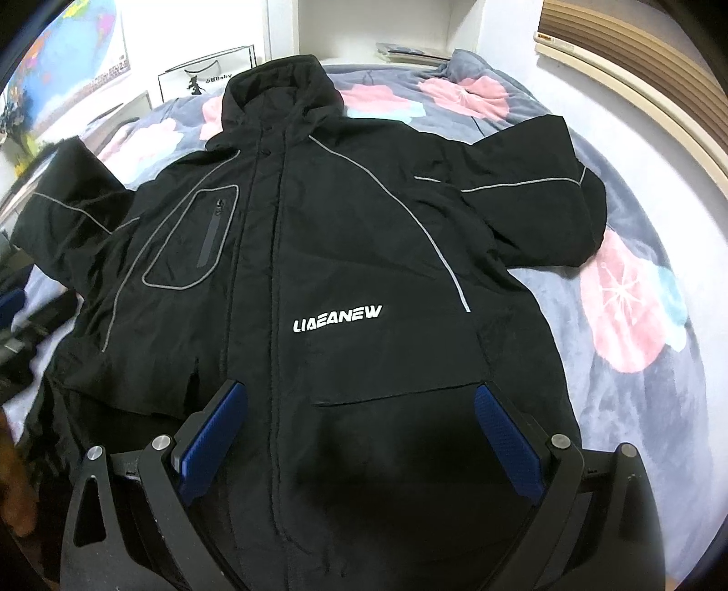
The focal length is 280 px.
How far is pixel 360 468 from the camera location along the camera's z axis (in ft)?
0.57

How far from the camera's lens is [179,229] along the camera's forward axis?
0.31 m

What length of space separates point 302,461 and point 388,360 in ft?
0.34

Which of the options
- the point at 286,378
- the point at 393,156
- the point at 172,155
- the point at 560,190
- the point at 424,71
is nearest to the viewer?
the point at 286,378

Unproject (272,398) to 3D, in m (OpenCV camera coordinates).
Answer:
(-0.071, 0.075, 0.209)

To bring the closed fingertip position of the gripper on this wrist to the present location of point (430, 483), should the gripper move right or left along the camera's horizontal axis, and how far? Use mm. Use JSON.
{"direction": "right", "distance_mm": 48}

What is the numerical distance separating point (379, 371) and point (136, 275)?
31.5 centimetres

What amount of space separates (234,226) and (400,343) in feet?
0.79

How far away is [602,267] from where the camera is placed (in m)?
0.29

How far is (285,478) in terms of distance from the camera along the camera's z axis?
0.17m

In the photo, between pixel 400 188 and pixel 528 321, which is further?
pixel 400 188

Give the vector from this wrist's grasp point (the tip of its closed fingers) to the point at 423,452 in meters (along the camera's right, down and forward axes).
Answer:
(0.043, 0.070, 0.050)

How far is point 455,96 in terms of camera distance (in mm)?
566

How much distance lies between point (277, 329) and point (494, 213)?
26.1 cm

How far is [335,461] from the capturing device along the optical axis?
178mm

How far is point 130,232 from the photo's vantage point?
30.5cm

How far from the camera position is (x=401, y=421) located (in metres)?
0.19

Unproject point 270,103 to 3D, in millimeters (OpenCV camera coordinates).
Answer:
(-182, -403, 435)

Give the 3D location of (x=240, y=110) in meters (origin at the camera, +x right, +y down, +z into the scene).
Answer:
(-0.237, -0.380, 0.416)

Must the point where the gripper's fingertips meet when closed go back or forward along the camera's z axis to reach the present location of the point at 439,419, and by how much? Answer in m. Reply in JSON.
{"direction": "forward", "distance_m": 0.062}

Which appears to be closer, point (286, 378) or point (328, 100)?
point (286, 378)

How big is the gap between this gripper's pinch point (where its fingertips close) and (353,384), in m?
0.08

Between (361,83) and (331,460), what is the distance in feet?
2.65

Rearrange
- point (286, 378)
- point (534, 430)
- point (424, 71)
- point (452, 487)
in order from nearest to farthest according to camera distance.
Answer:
point (534, 430), point (452, 487), point (286, 378), point (424, 71)

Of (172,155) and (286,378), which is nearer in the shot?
(286,378)

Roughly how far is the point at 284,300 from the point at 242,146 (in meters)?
0.32

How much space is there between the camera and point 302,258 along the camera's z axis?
0.903ft
